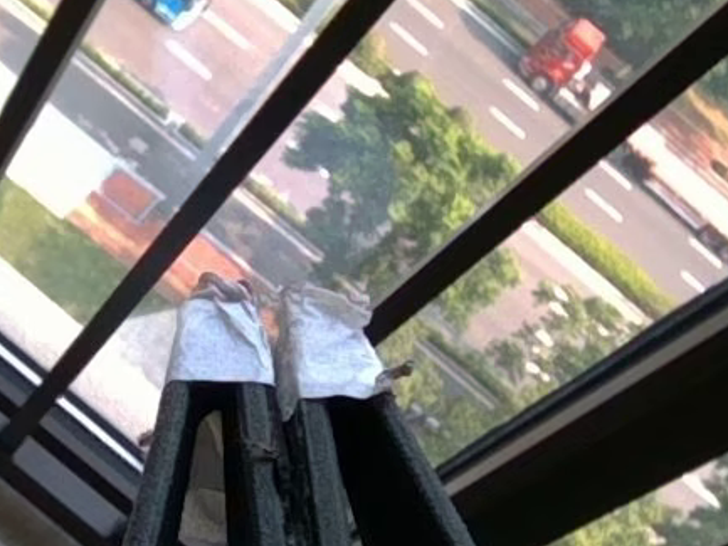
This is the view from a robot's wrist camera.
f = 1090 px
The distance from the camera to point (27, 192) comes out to 25 inches.
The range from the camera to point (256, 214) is 24 inches.
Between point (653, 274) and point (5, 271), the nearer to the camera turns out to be point (653, 274).
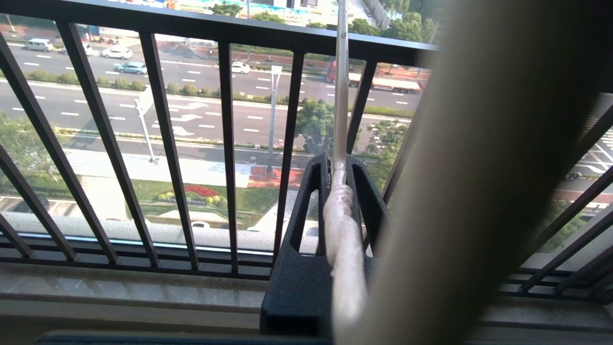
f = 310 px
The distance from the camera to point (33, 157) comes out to 25 inches.
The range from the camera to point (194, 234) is 31 inches.
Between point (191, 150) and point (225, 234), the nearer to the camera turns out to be point (191, 150).
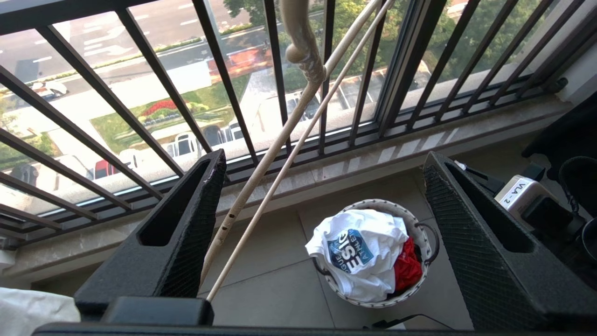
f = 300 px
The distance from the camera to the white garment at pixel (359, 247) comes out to 35 inches.
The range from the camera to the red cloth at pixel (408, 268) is 38 inches.
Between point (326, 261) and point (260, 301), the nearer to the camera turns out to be point (326, 261).
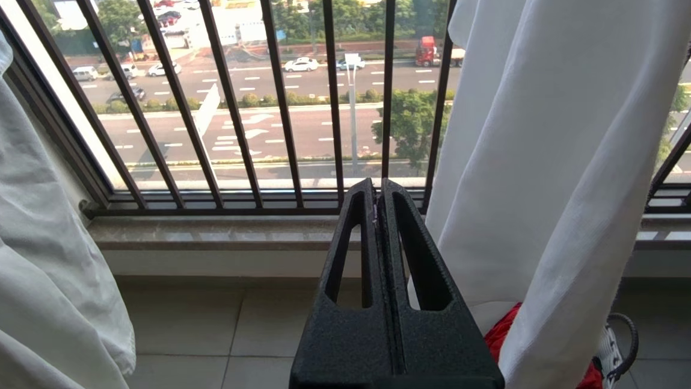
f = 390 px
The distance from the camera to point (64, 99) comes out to 34 inches.
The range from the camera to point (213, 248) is 39 inches.
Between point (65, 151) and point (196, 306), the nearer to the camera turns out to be point (65, 151).
